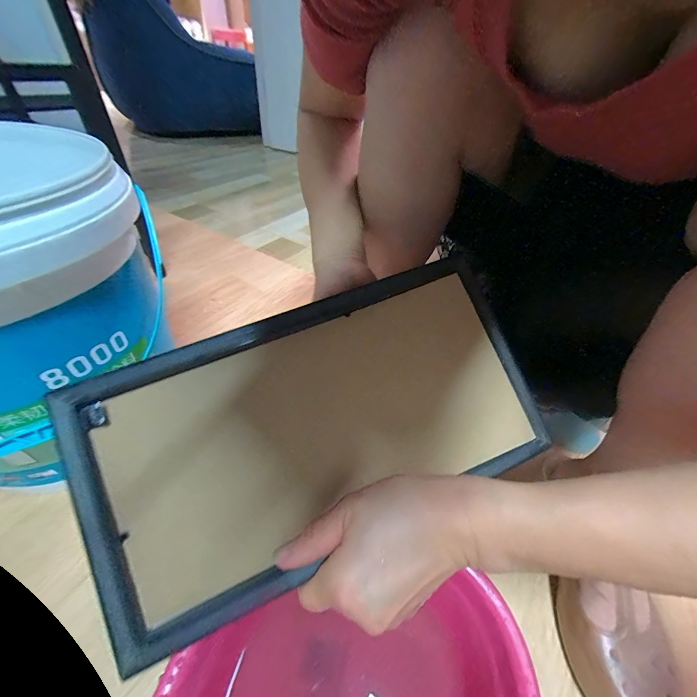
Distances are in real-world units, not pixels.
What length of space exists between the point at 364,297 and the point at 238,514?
0.603 ft

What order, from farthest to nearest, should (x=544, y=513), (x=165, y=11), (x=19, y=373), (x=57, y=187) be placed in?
(x=165, y=11), (x=19, y=373), (x=57, y=187), (x=544, y=513)

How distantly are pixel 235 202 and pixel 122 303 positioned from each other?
916 millimetres

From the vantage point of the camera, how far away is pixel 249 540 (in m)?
0.212

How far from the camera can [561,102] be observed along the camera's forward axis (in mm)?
181

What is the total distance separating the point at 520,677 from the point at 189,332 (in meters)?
0.646

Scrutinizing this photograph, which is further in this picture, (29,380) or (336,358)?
(29,380)

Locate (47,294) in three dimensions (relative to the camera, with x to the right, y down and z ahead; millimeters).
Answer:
(-251, -45, 258)

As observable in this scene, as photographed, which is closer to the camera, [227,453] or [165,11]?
[227,453]

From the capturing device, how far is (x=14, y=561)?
1.132ft

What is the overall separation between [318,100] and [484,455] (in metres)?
0.377

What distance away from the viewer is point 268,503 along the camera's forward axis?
0.719ft

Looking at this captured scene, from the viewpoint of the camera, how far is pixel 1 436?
0.301 m

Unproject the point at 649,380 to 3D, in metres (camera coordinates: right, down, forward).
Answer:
(0.221, 0.023, 0.227)

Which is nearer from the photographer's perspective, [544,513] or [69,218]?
[544,513]

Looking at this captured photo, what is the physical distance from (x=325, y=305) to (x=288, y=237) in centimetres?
77.9

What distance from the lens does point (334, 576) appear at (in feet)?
0.591

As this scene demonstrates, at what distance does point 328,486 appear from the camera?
226mm

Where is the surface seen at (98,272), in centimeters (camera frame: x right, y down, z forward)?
(-23.4, -7.1, 29.0)

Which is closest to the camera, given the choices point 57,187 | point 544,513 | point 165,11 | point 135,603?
point 544,513

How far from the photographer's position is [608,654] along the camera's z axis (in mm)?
296

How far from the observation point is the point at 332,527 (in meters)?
0.203

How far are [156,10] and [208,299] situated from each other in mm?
1614
